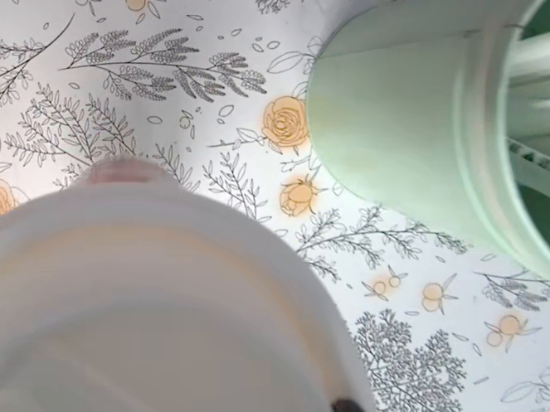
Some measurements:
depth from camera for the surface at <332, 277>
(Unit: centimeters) 34.1 centimeters
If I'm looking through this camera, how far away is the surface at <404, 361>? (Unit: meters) 0.362 meters
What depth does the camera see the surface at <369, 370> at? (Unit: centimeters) 35.6 centimeters
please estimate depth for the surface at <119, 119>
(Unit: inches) 11.5 inches
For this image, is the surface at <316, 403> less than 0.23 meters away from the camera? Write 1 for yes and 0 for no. 1
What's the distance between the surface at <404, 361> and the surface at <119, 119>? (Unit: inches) 8.1 inches
